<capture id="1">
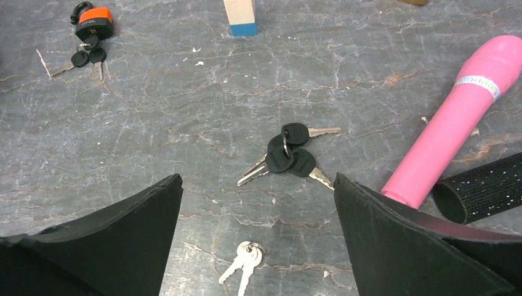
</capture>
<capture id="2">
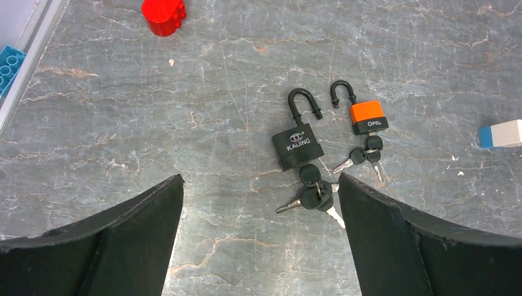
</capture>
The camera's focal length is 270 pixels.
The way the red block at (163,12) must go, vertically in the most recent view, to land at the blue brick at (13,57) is down.
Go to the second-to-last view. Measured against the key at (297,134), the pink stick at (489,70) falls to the right in the image.
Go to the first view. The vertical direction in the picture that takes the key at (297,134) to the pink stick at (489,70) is up.
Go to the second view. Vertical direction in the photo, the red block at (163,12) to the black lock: down.
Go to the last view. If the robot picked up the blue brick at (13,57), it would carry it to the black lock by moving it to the right in the frame.
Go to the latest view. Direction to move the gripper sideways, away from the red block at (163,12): right.
